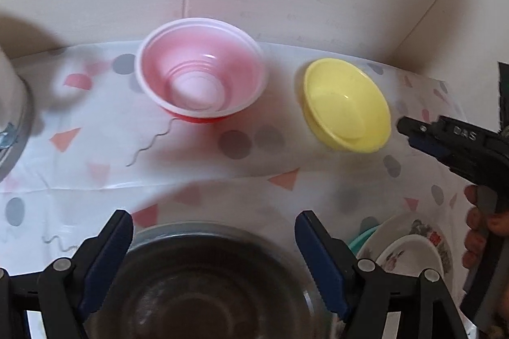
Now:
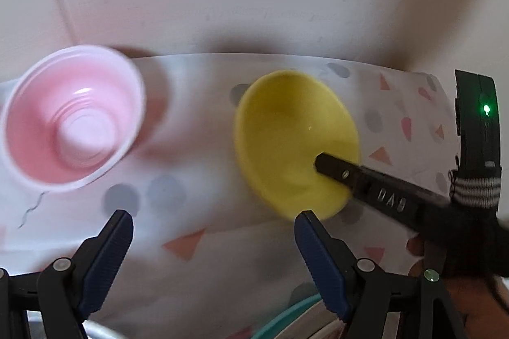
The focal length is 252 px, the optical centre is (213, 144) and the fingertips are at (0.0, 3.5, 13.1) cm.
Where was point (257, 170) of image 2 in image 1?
[331, 128]
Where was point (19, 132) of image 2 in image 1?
[149, 74]
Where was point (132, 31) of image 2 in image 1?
[232, 18]
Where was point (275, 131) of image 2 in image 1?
[339, 103]
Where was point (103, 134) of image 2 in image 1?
[214, 93]
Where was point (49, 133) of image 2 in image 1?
[164, 85]
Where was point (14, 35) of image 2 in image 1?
out of view
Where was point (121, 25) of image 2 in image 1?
[225, 11]
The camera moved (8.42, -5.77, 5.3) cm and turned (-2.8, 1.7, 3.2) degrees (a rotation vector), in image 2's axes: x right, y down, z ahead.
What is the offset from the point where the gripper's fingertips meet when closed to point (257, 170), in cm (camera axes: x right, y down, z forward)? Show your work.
Match in image 1: (331, 128)
Lens distortion: too large to triangulate
Estimated depth ≈ 19.8 cm
Right of the camera = (x − centre x) × depth ÷ focal length = (257 − 213) × 19.8 ÷ 252 = 3.5 cm
Down from the camera = (y − centre y) × depth ÷ focal length = (170 − 144) × 19.8 ÷ 252 = 2.0 cm
From the fingertips = (right, down, depth) − fingertips = (3.5, 2.0, 19.8) − (0.0, 3.5, 13.1) = (3.5, -1.5, 6.7) cm
Between the fingers? no
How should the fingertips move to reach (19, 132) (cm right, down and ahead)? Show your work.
Match in image 1: (149, 74)
Lens distortion: too large to triangulate
Estimated depth ≈ 15.2 cm
Right of the camera ≈ -15.0 cm
Down from the camera ≈ -0.9 cm
From the fingertips = (right, down, depth) − fingertips = (-15.0, -0.9, 15.2) − (0.0, 3.5, 13.1) = (-15.0, -4.4, 2.1) cm
Between the fingers? no
